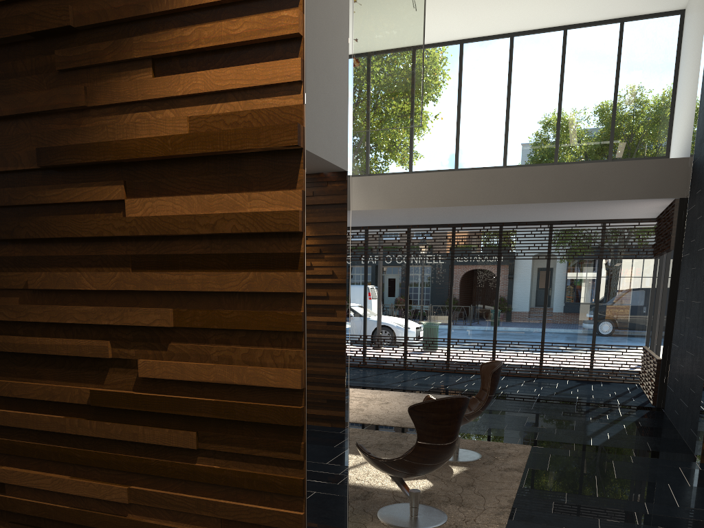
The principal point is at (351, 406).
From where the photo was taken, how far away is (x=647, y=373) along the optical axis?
365 inches

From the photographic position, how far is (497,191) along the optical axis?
855cm

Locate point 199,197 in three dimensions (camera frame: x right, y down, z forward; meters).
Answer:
(-0.38, -0.52, 1.48)

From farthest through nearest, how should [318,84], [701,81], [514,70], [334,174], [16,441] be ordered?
[514,70] > [701,81] > [16,441] > [334,174] > [318,84]

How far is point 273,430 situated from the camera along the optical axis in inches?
60.2

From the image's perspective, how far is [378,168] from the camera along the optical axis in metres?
11.4

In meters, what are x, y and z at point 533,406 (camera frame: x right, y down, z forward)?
(2.53, 0.00, 8.26)

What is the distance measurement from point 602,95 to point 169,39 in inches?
416

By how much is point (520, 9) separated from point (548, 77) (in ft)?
3.98

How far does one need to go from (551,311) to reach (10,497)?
403 inches

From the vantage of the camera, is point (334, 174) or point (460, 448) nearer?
point (334, 174)

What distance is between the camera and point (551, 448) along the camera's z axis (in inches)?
238

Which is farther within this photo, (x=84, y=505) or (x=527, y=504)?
(x=527, y=504)

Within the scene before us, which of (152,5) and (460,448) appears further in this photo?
(460,448)

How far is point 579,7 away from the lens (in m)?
9.24

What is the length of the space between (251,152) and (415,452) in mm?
2590

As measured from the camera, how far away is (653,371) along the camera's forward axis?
8.60 metres

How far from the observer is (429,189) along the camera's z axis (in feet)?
29.2

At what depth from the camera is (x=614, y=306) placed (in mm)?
10375

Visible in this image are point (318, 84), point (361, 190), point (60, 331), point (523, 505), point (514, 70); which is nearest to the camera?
point (318, 84)

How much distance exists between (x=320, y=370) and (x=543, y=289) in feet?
33.0

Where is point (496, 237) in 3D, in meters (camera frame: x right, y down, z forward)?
(2.64, -3.08, 10.80)

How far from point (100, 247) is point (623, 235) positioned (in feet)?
33.7
